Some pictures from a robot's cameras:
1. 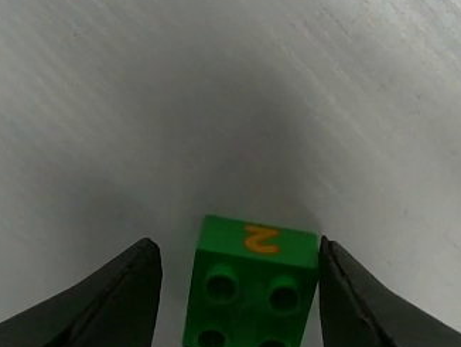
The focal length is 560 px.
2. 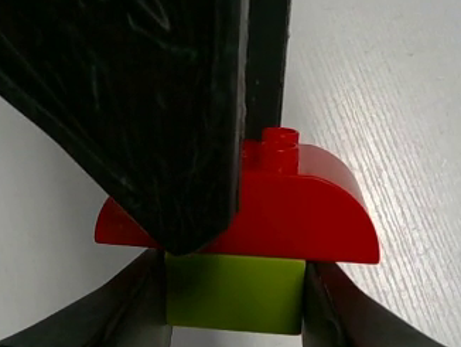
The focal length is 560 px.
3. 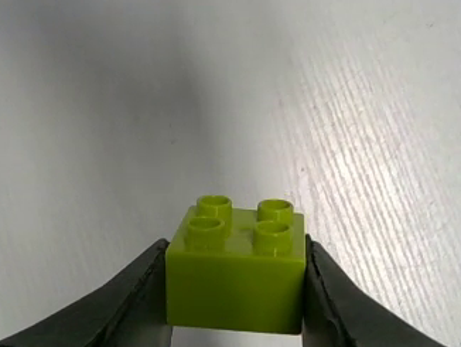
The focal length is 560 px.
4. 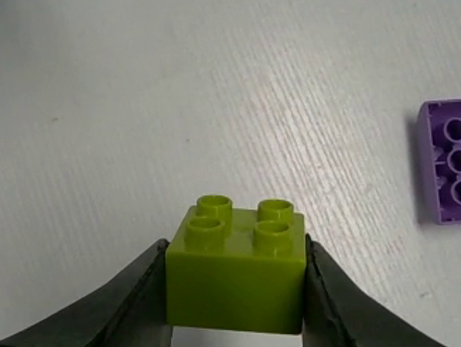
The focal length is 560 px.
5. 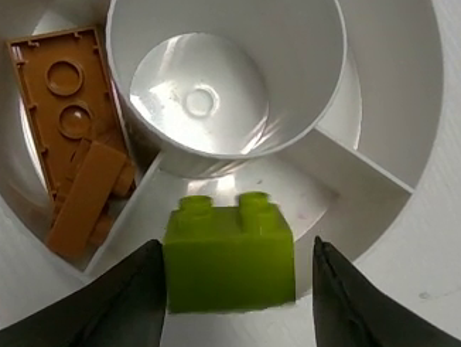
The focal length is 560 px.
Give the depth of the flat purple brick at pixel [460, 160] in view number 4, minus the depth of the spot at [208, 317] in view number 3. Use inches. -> 6.1 inches
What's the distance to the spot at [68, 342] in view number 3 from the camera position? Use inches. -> ~3.2 inches
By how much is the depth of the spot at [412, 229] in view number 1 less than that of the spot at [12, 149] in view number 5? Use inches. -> 1.8 inches
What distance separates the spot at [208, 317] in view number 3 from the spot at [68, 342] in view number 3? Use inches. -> ~2.0 inches
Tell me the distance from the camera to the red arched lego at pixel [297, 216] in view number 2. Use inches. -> ~4.7 inches
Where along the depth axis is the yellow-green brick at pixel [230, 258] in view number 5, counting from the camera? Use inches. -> ~5.4 inches
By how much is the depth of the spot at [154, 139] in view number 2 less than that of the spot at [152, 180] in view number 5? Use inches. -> 3.1 inches
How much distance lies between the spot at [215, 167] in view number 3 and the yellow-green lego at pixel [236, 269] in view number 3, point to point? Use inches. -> ~7.2 inches
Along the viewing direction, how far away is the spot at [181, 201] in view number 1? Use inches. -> ~6.0 inches
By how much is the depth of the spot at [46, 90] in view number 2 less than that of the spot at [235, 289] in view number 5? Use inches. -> 2.0 inches
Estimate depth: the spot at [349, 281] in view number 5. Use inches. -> ~4.4 inches
